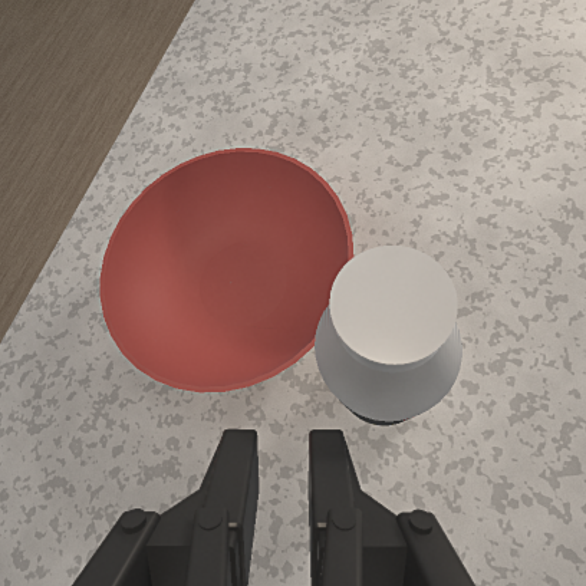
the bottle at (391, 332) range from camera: 9 cm.
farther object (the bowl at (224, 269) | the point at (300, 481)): The bowl at (224, 269).
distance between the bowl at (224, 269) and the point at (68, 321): 13 cm.
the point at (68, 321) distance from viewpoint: 30 cm.
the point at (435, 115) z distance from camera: 30 cm.
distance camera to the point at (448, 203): 28 cm.
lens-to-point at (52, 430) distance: 28 cm.
